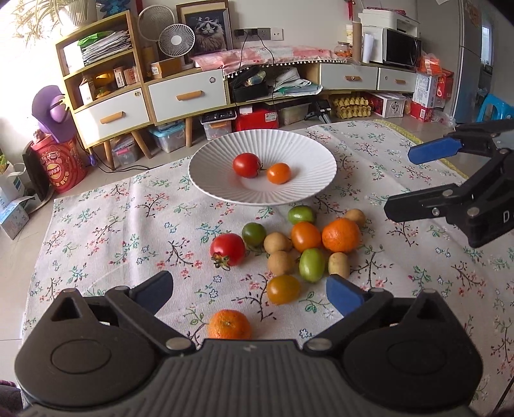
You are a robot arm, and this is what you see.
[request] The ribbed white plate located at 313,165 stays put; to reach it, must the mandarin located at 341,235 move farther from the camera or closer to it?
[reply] farther
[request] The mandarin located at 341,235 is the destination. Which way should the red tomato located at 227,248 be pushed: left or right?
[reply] right
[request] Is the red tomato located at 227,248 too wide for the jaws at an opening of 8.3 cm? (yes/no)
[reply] no
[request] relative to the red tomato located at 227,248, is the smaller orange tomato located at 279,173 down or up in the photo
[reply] up
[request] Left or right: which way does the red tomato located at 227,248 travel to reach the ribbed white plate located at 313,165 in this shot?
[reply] right
